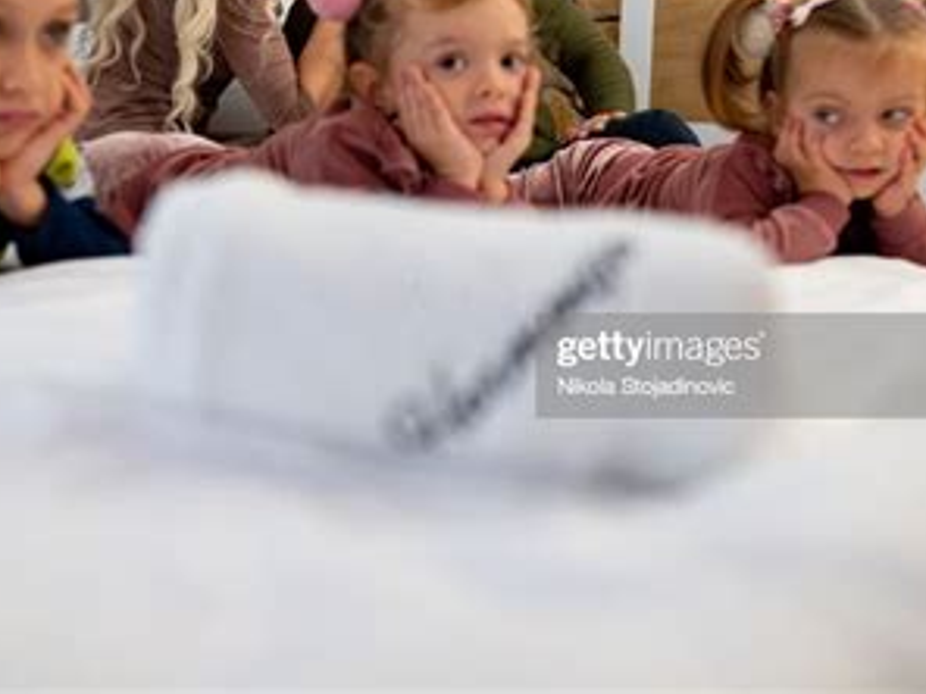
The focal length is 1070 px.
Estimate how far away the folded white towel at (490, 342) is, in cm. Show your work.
Opposite edges: (137, 291), (768, 358)
Real span ≈ 25.8 cm
Span in the image = sqrt((768 - 137)^2 + (358 - 291)^2) = 635 px
Distance = focal length * real span / span in the image = 1070 * 25.8 / 635 = 43.5 cm
